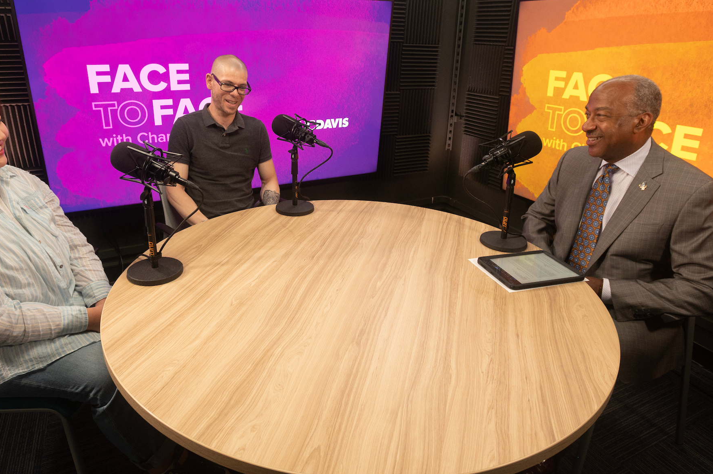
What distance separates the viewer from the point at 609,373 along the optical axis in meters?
1.20

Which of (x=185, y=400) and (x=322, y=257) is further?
(x=322, y=257)

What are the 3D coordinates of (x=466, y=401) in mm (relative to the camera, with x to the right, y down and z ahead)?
(247, 374, 1073)

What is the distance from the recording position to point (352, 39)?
11.9ft

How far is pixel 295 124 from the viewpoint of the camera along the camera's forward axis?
2.11 meters

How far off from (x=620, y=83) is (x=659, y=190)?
1.50 feet

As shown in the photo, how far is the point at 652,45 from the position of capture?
2.80 metres

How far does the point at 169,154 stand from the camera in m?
1.56

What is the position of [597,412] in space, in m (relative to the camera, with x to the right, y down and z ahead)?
(0.54, 0.39, 1.08)

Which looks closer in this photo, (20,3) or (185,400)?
(185,400)

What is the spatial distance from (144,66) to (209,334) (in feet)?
7.86

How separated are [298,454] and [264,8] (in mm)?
3135

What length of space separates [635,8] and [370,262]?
253cm

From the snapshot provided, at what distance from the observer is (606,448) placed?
220 cm

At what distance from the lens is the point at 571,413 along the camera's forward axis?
1059 millimetres

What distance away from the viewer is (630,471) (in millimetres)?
2083

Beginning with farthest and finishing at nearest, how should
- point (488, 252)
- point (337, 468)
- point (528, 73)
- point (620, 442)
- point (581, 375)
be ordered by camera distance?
point (528, 73) → point (620, 442) → point (488, 252) → point (581, 375) → point (337, 468)

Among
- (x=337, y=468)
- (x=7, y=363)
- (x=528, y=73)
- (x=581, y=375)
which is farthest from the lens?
(x=528, y=73)

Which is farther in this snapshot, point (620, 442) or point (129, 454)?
point (620, 442)

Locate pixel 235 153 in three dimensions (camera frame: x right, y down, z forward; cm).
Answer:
(-77, -53, 281)

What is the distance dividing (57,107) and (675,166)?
3327 mm

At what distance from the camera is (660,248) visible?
1.88m

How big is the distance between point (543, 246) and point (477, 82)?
8.38 feet
